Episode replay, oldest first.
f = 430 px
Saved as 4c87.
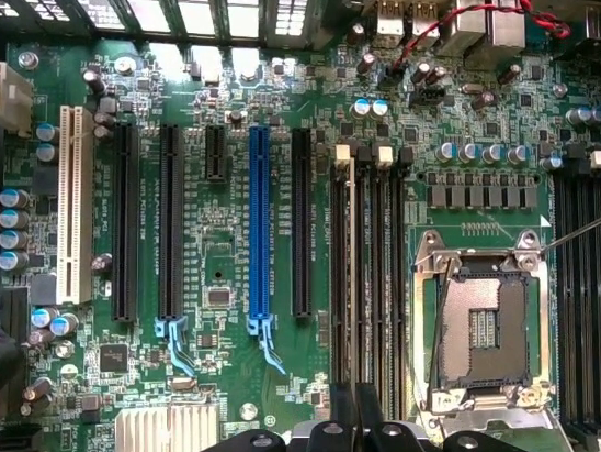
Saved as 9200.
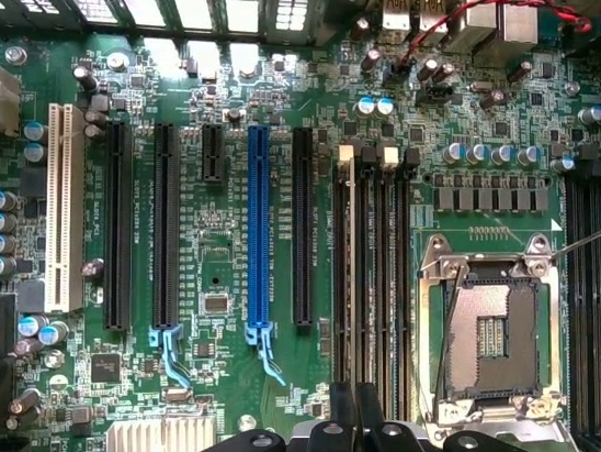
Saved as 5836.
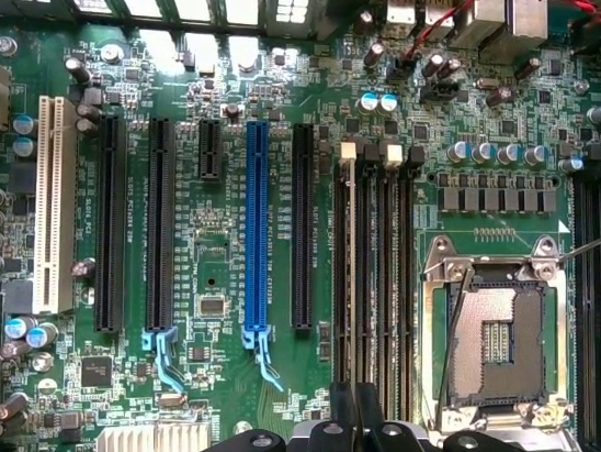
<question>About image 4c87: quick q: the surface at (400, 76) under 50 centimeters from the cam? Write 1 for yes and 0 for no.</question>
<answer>1</answer>
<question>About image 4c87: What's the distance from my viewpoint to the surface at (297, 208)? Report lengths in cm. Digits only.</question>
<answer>20.9</answer>
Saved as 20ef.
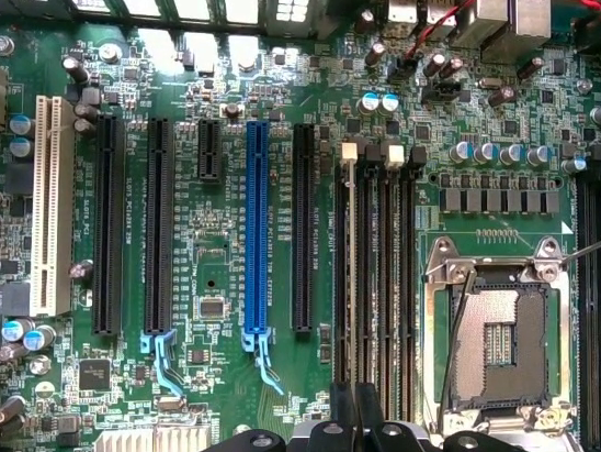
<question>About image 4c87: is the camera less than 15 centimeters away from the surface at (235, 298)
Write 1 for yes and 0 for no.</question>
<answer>0</answer>
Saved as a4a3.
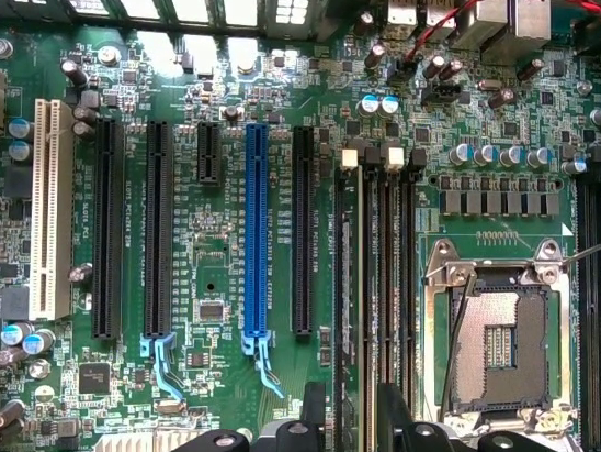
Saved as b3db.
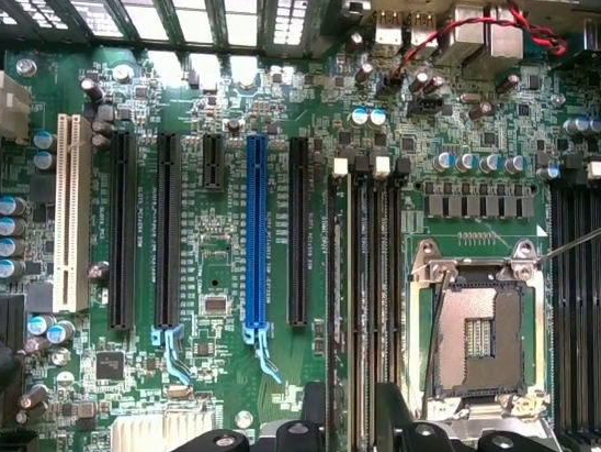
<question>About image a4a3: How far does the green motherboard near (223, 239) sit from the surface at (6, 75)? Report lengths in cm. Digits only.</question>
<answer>11.2</answer>
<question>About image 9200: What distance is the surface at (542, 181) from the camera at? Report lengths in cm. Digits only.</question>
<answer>21.8</answer>
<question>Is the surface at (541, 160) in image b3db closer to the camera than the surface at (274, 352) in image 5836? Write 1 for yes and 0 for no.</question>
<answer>0</answer>
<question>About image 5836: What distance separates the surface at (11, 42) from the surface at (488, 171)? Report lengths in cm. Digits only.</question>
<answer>22.1</answer>
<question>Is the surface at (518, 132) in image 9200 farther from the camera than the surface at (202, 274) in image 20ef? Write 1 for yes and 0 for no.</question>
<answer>1</answer>
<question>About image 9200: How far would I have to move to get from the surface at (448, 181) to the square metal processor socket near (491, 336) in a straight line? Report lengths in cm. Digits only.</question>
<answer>8.1</answer>
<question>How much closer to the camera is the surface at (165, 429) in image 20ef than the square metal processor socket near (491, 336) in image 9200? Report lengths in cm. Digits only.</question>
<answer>2.8</answer>
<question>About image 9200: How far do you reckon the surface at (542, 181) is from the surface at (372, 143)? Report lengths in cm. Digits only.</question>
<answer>9.2</answer>
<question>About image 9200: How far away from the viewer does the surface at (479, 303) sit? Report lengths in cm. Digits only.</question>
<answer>21.0</answer>
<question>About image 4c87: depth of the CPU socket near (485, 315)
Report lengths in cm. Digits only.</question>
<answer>22.1</answer>
